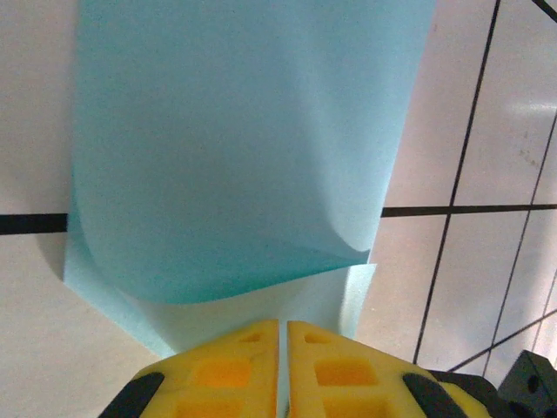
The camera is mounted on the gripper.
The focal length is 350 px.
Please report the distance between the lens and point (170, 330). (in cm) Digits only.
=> 9
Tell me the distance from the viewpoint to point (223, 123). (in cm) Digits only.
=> 8
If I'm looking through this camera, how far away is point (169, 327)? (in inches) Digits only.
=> 4
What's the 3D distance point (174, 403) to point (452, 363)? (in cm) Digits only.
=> 20
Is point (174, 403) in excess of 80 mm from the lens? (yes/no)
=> no
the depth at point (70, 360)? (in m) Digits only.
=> 0.08
